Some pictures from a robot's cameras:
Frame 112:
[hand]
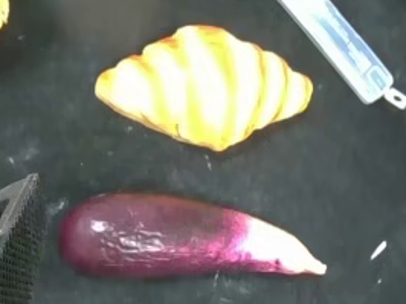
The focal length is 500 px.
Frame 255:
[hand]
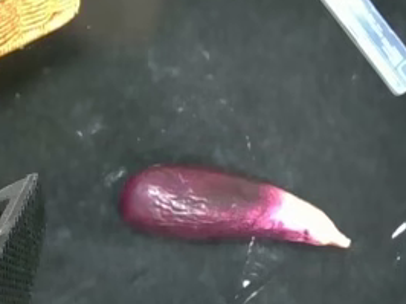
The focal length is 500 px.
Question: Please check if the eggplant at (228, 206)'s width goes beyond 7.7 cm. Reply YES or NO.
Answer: NO

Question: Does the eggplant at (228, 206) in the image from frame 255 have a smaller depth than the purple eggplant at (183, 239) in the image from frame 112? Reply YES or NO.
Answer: NO

